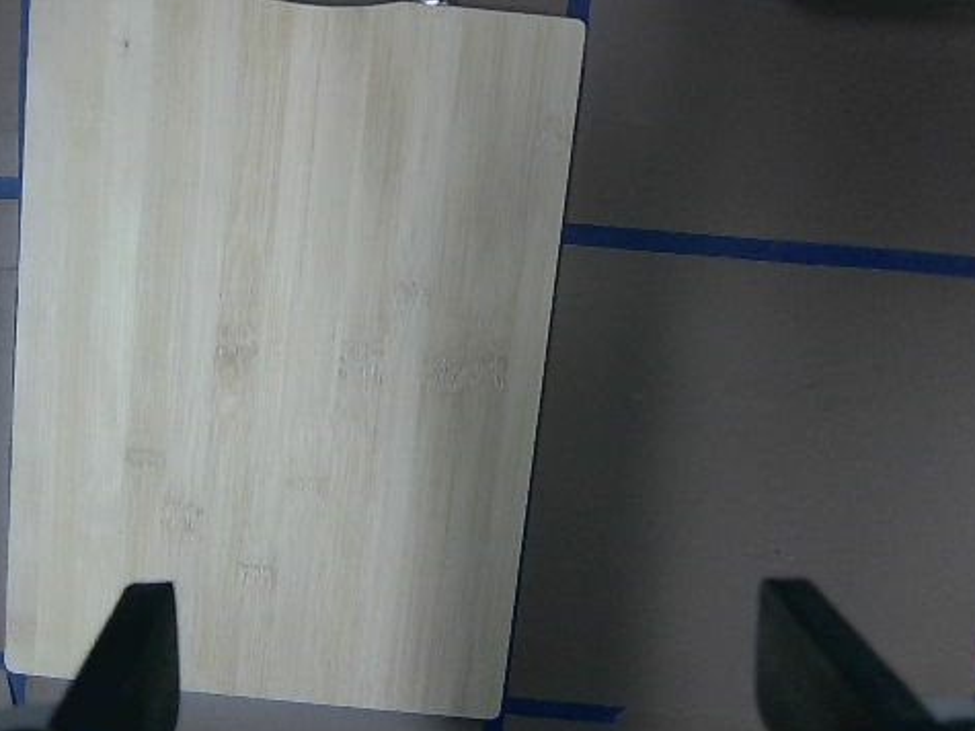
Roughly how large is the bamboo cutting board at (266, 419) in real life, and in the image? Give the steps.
True span ≈ 32.8 cm
Opposite edges: (239, 695), (308, 6)
Apparent span = sqrt((308 - 239)^2 + (695 - 6)^2) = 692 px
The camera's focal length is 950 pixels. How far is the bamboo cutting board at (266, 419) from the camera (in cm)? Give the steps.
Distance from the camera = focal length * true span / apparent span = 950 * 32.8 / 692 = 45.0 cm
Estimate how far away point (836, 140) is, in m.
0.43
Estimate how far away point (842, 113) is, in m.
0.43
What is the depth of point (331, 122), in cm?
42.5
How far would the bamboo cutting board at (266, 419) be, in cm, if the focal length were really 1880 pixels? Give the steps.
Distance from the camera = focal length * true span / apparent span = 1880 * 32.8 / 692 = 89.1 cm
